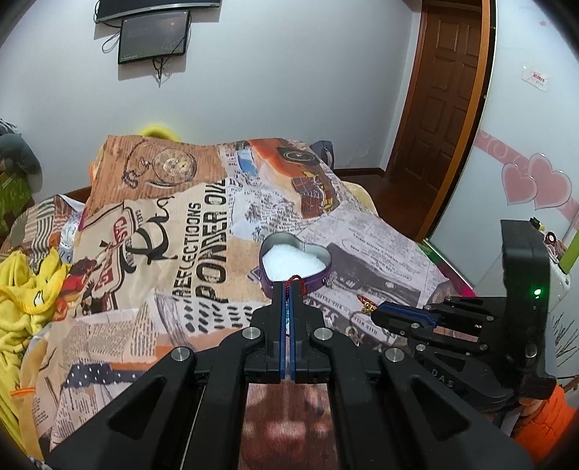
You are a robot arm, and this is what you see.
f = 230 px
<question>Which is at less depth: the surface at (x=314, y=265) or the surface at (x=420, y=193)?</question>
<answer>the surface at (x=314, y=265)</answer>
<question>Give me the depth of the surface at (x=398, y=195).</question>
<answer>1.97 meters</answer>
<question>Can you see whether the surface at (x=301, y=363) or the surface at (x=305, y=107) is farther from the camera?</question>
<answer>the surface at (x=305, y=107)</answer>
<question>What's the camera's distance to the surface at (x=348, y=141)?</question>
<answer>1.83 meters</answer>
<question>Estimate the distance from the camera to the surface at (x=370, y=362).</question>
<answer>0.07 meters</answer>
